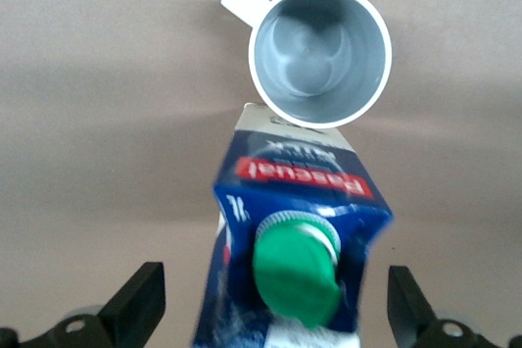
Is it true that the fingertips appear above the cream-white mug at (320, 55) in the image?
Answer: no
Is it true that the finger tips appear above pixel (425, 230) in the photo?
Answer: no
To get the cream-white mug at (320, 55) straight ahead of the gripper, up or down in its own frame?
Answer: up
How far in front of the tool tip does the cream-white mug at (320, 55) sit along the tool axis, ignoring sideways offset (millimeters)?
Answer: about 154 mm
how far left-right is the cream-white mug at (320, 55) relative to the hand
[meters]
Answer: 0.026 m to the right
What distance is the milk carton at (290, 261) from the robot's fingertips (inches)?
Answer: about 1.6 in
